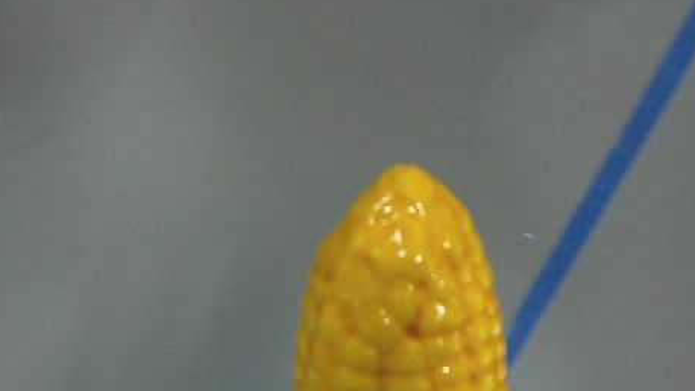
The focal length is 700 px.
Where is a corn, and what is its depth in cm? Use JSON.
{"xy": [402, 390], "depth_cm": 13.9}
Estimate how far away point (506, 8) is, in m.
0.273
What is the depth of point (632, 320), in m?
0.297
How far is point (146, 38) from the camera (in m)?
0.304
